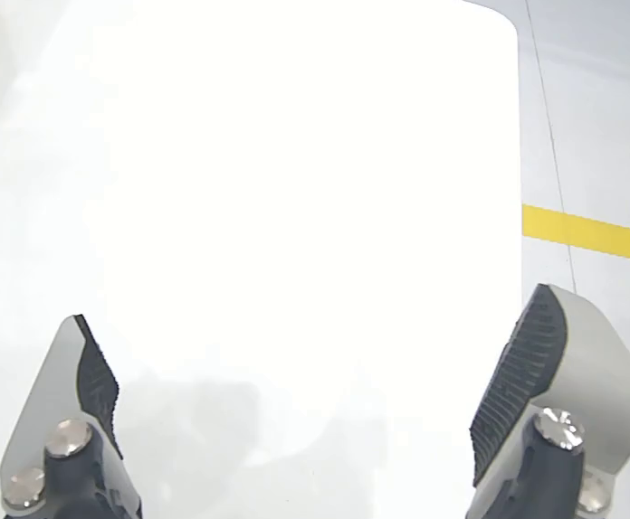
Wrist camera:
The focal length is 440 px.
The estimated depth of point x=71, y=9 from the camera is 345 millimeters.
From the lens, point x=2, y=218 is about 260 millimeters away.
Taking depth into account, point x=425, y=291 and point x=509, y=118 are 176 millimeters apart.
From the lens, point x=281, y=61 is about 344 millimeters away.
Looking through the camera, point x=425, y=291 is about 270 millimeters away.
